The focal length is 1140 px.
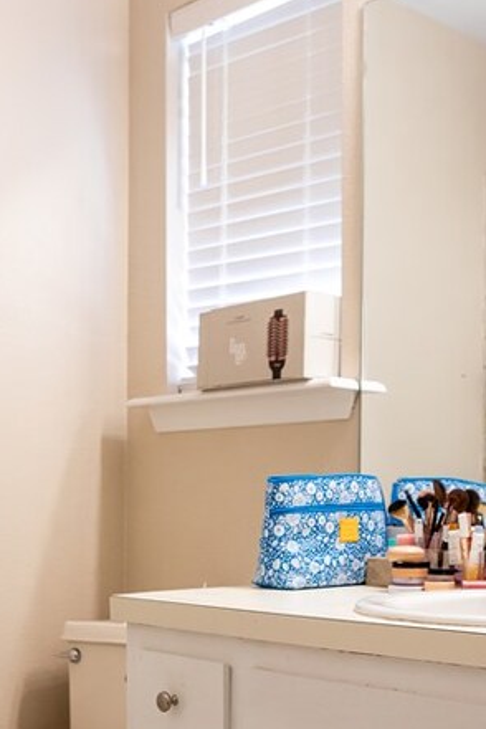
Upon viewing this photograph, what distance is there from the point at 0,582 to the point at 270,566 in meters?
0.94

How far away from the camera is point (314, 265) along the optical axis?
2506 mm

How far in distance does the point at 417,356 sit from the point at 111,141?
3.74 feet

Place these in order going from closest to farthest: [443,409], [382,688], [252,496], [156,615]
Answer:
[382,688]
[156,615]
[443,409]
[252,496]

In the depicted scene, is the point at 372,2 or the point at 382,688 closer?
the point at 382,688

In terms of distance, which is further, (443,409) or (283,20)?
(283,20)

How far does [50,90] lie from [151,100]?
0.25 m

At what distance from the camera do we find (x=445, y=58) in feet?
7.29

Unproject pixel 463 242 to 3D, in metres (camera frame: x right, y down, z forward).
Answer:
(0.41, -0.22, 2.15)

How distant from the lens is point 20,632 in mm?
2673

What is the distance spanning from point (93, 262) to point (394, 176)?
90 centimetres

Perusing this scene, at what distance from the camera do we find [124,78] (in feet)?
9.96

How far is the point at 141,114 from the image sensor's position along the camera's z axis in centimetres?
299

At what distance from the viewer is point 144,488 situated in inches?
112

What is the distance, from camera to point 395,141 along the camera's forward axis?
2.31 meters

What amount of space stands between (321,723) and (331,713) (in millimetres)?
26

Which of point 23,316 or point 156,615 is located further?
point 23,316

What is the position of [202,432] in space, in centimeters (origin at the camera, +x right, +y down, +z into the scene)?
(-9, 16, 269)

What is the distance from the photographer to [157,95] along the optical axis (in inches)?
116

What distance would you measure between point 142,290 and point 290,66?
0.66 m

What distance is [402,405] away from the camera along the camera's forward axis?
2237 mm

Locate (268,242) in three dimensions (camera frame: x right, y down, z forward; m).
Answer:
(0.06, -0.27, 2.62)

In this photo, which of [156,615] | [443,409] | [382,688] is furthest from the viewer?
[443,409]
